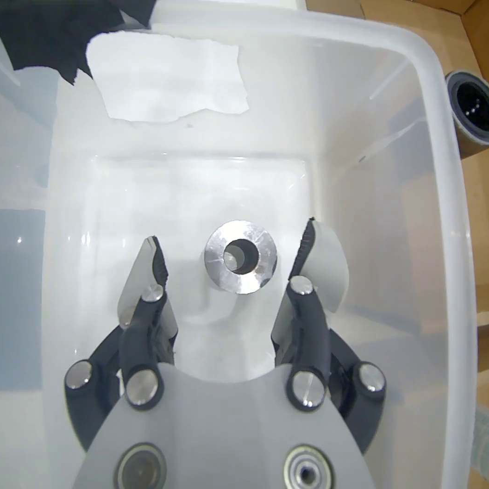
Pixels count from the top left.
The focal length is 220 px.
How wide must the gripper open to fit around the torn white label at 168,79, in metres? 0.070 m
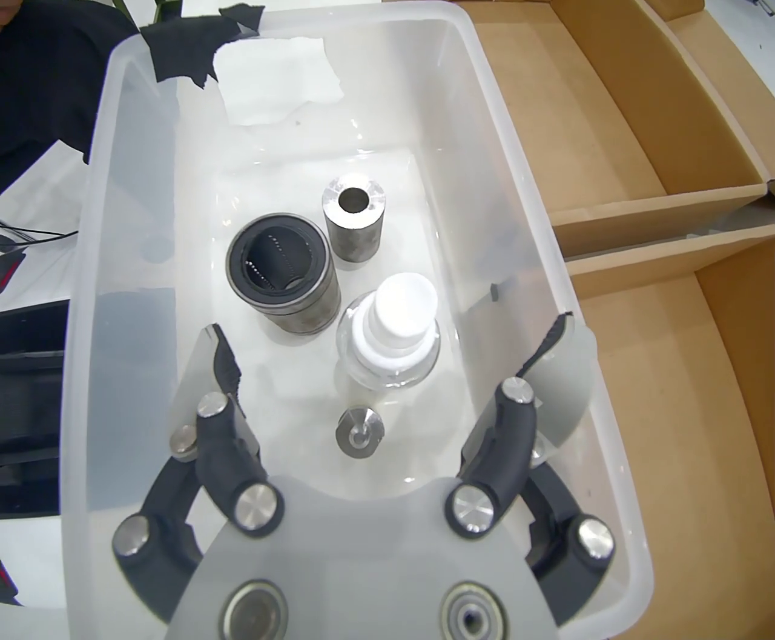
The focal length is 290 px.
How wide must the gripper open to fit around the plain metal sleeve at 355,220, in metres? 0.035 m
